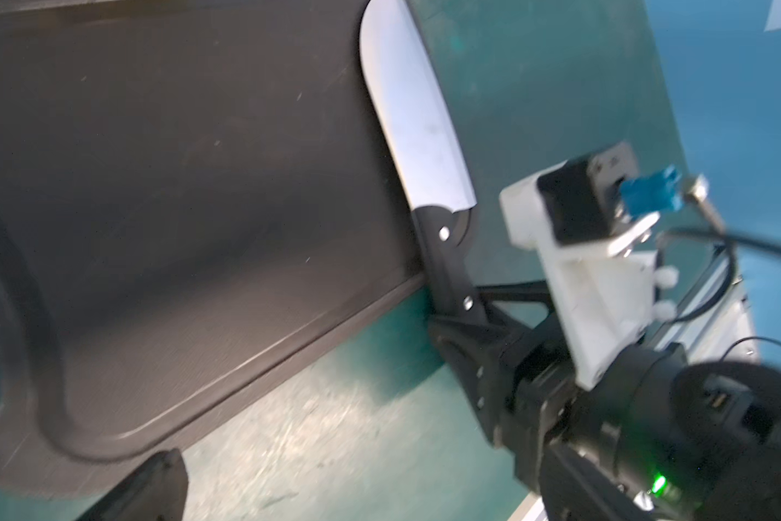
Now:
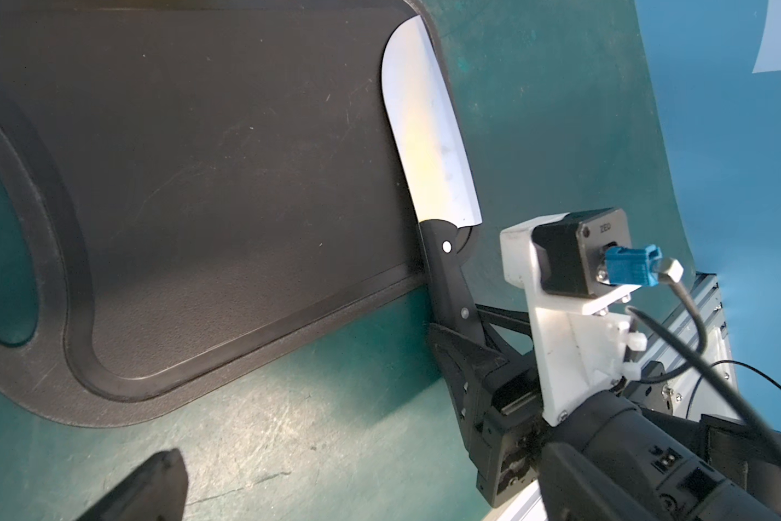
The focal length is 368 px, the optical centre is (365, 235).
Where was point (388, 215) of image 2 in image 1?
[380, 216]
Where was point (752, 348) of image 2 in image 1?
[775, 320]
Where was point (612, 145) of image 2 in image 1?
[619, 119]
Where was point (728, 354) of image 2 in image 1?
[752, 330]
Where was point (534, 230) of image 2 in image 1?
moved
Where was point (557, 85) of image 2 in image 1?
[559, 59]
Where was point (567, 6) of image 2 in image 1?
out of view
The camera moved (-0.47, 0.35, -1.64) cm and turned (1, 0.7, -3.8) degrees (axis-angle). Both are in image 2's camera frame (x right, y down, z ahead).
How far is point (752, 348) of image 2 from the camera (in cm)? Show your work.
Same point in image 1: (775, 320)
Lens distortion: small, but non-square pixels can throw off triangulation
Depth by eye ~ 53.3 cm
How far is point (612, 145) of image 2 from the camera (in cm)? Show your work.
Same point in image 1: (619, 119)
Lens distortion: small
Corrected for the turn = (619, 119) rotated by (-1, -0.7, 3.8) degrees = (618, 144)
Parallax in x = 618 - 612 = 6 px, too small to triangulate
Depth by eye ~ 40.6 cm
